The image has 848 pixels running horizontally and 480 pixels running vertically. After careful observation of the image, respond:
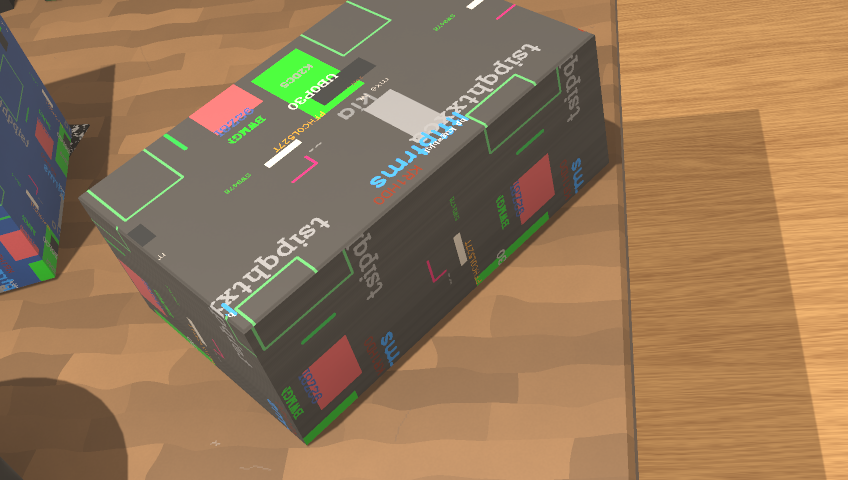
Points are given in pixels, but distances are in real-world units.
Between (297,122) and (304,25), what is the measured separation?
0.162m

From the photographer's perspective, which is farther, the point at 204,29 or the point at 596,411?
the point at 204,29

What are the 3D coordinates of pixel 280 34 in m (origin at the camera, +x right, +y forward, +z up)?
(-0.069, 0.483, 0.098)

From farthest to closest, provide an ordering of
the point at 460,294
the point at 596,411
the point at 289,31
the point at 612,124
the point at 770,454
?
the point at 770,454, the point at 289,31, the point at 612,124, the point at 460,294, the point at 596,411

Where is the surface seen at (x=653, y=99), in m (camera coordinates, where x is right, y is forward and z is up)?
(0.337, 1.482, 0.206)

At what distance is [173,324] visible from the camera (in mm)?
360

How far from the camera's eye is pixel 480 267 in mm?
346

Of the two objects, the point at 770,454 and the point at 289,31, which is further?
the point at 770,454

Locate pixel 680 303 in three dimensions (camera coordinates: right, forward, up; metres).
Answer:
(0.312, 1.226, -0.077)

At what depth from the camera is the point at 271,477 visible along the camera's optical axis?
316mm

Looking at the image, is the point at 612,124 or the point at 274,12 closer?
the point at 612,124

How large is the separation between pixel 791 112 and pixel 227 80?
1.119 meters

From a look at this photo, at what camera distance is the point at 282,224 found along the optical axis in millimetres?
304

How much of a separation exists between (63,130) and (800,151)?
1.121 metres

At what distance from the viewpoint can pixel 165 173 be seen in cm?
33.2

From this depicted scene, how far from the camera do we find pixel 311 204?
1.007 ft

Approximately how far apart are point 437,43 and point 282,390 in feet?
0.431

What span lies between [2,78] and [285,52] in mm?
123

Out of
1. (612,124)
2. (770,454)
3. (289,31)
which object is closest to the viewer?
(612,124)

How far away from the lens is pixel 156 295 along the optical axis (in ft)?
1.135

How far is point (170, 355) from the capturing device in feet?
1.179

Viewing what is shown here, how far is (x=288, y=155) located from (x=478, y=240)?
0.226 feet

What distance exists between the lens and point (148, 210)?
32.1 cm
